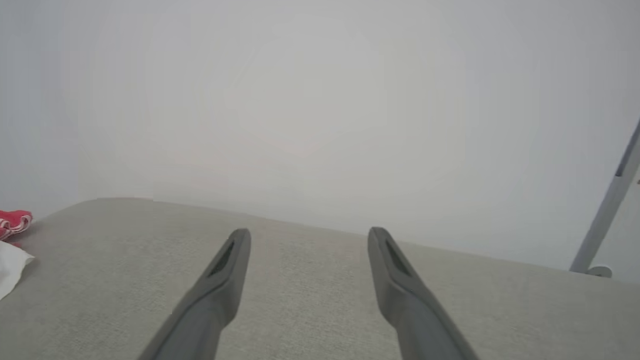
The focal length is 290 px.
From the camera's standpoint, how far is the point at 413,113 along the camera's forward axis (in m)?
0.53

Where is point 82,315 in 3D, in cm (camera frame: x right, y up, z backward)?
(-25.6, -14.6, -29.1)

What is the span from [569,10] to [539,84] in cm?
10.6

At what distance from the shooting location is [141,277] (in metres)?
0.35

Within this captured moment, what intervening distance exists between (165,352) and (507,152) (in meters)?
0.59

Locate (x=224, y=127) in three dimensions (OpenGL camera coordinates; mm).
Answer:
(-206, 114, -623)

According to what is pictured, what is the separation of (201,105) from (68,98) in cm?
38.9

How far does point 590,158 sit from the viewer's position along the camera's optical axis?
496 mm

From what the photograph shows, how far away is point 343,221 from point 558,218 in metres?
0.39

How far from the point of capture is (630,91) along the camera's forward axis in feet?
1.48

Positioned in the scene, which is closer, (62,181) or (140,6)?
(140,6)

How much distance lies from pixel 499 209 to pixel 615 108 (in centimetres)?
23.0

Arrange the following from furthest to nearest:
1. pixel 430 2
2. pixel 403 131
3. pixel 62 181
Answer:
pixel 62 181
pixel 403 131
pixel 430 2

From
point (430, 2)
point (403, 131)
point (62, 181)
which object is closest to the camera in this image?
point (430, 2)

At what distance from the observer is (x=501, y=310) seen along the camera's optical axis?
322 mm

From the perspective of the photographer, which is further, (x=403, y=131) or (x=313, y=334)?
(x=403, y=131)

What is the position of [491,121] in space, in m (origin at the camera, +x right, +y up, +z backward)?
(0.290, 0.099, -0.512)

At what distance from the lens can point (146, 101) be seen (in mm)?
644

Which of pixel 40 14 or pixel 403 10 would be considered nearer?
pixel 403 10

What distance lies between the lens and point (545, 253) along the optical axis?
561 millimetres

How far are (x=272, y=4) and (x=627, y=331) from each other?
0.66m

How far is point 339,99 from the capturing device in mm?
553

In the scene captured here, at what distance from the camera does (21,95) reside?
724mm
